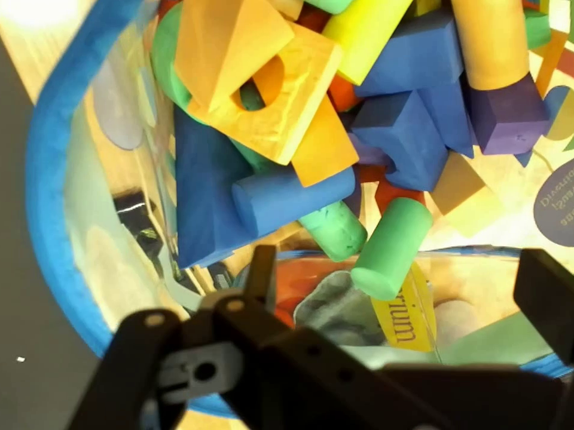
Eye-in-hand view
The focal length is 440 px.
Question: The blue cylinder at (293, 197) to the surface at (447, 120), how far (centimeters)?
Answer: 13.0 centimeters

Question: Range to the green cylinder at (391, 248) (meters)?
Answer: 0.321 meters

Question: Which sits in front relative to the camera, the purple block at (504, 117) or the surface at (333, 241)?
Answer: the purple block at (504, 117)

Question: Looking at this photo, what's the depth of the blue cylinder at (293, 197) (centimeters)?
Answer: 29.0 centimeters

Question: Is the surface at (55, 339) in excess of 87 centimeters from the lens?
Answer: yes

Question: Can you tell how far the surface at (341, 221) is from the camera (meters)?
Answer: 0.339 meters

